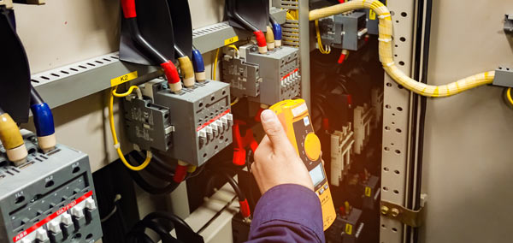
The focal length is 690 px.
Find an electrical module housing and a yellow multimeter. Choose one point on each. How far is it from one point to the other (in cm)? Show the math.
Electrical module housing: at (181, 120), depth ≈ 88.2 cm
Yellow multimeter: at (307, 151), depth ≈ 105.6 cm
Difference in the image plane ≈ 18.1 cm
Depth difference = 105.6 - 88.2 = 17.4 cm
Straight-line distance = sqrt(difference in the image plane^2 + depth difference^2) = sqrt(18.1^2 + 17.4^2) = 25.1 cm
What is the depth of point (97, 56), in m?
0.87
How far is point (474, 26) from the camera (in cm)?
102.0
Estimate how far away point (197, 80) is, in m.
0.93
